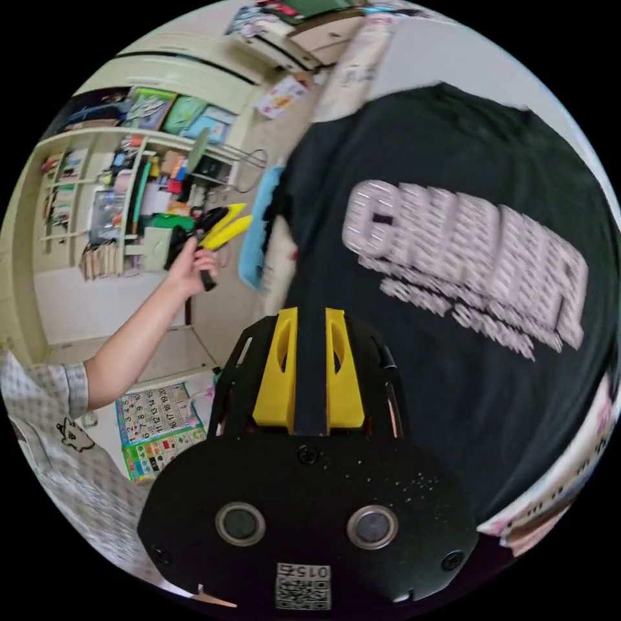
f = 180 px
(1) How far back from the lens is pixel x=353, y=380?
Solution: Close to 7.3 cm.
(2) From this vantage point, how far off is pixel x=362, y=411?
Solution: Somewhere near 6.2 cm.
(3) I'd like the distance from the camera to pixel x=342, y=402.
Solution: I'd estimate 6.5 cm.
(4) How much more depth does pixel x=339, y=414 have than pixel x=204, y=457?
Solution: Estimated 2.1 cm.
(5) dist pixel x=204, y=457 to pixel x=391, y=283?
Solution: Close to 28.7 cm.
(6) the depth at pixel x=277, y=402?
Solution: 6.5 cm from the camera.
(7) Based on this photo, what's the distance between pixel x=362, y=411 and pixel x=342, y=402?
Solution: ~0.9 cm
